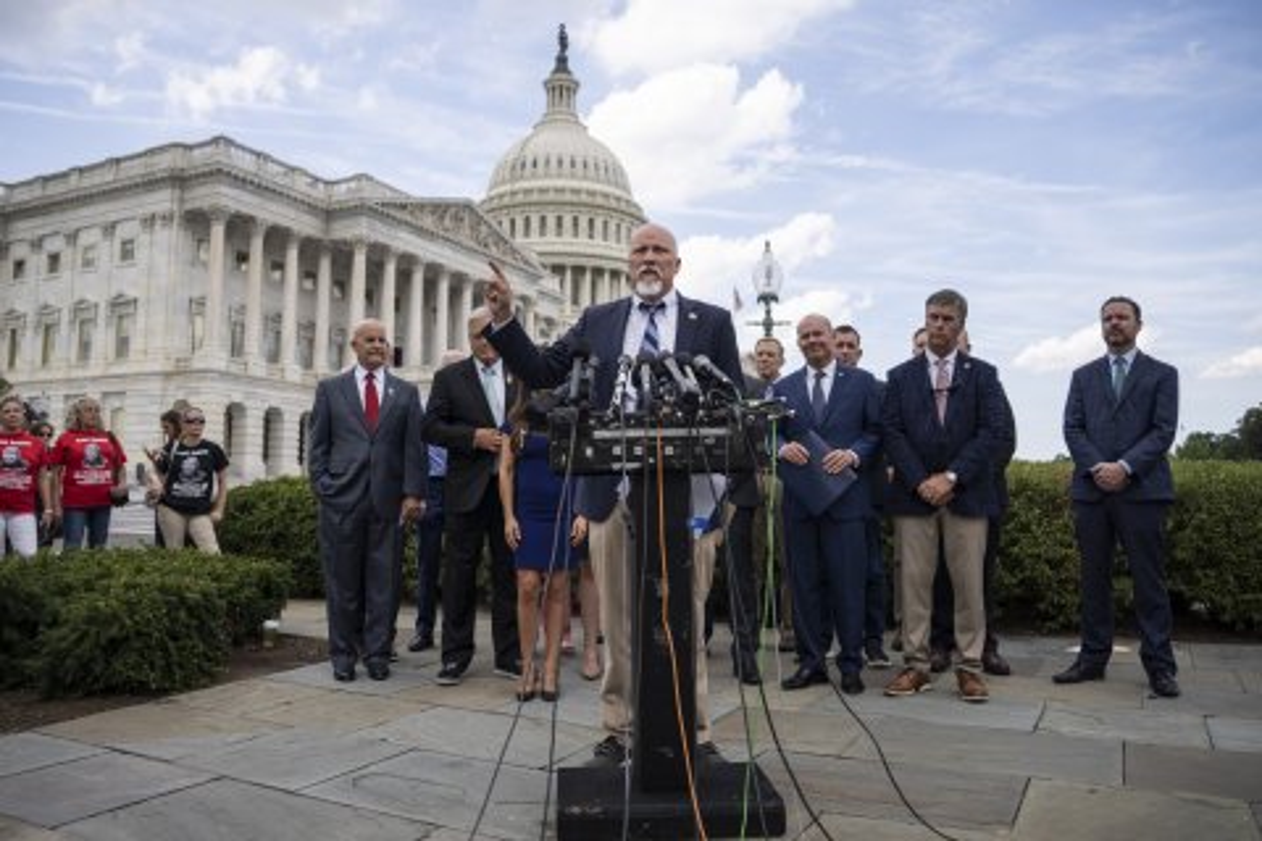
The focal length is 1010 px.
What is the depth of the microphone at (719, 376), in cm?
389.8
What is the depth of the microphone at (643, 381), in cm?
399.8
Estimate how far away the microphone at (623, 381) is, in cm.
412.5
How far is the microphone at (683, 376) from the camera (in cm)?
379.7
